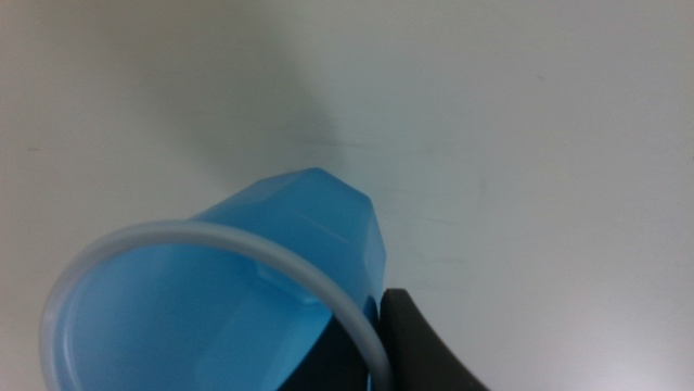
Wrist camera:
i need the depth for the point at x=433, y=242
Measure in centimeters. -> ~18.1 centimeters.
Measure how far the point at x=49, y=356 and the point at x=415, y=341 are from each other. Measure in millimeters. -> ~190 millimeters.
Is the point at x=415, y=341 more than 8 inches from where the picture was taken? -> No.
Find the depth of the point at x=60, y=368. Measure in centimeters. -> ~21.3 centimeters.
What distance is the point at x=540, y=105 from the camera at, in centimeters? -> ~16.3 centimeters.
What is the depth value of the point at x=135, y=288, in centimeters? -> ~16.6 centimeters.
